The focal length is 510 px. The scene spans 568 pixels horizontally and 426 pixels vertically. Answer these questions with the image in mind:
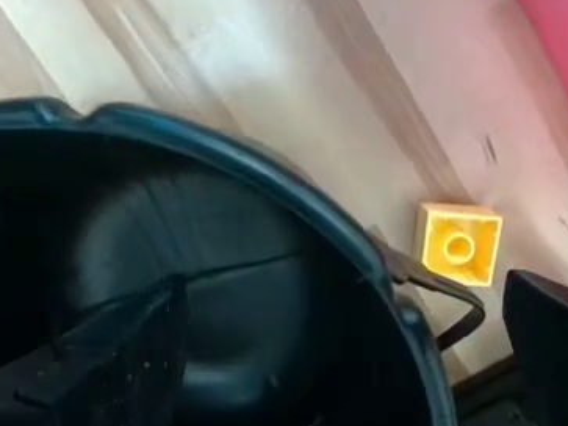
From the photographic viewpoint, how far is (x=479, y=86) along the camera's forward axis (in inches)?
8.58

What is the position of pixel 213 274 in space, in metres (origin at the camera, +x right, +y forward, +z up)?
(-0.030, 0.225, -0.027)

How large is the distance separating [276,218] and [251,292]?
0.036 meters

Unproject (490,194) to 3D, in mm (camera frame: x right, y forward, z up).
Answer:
(95, 229, 8)

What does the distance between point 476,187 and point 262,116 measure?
103 millimetres

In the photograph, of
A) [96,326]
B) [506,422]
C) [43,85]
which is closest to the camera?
[96,326]

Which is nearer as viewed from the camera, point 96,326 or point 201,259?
point 96,326

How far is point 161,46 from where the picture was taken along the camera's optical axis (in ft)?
0.732

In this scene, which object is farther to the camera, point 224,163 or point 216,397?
point 216,397

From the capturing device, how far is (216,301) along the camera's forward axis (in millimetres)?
227

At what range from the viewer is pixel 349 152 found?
22.9 cm

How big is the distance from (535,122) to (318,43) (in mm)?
103

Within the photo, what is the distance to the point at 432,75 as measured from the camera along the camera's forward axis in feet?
0.717

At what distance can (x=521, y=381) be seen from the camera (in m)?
0.225

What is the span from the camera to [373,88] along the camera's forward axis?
0.221 m

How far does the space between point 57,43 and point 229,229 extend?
11.1 centimetres

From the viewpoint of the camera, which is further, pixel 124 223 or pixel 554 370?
pixel 124 223

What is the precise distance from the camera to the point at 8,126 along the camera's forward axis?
98mm

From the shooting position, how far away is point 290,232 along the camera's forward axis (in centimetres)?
21.6

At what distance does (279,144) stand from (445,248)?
0.282 ft

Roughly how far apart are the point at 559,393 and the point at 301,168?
161 mm

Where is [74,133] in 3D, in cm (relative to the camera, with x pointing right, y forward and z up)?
(-4.1, 10.2, 1.5)

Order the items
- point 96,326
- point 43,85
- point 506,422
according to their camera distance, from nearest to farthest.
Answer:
point 96,326
point 506,422
point 43,85
